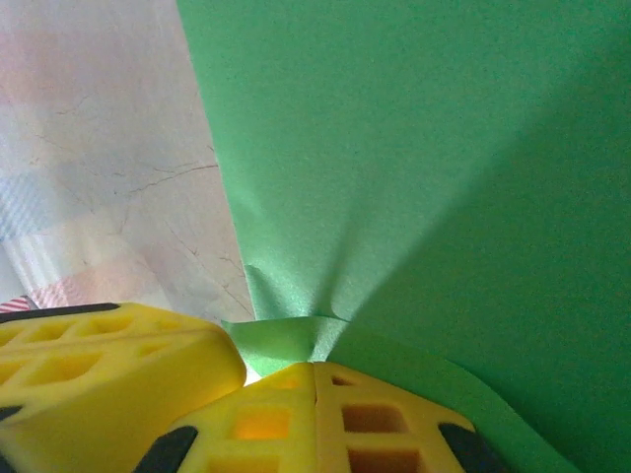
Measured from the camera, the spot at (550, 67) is 41 mm away.
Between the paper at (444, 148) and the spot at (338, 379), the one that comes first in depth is the paper at (444, 148).
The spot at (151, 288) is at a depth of 157 mm.
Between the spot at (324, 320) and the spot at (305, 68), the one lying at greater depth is the spot at (324, 320).
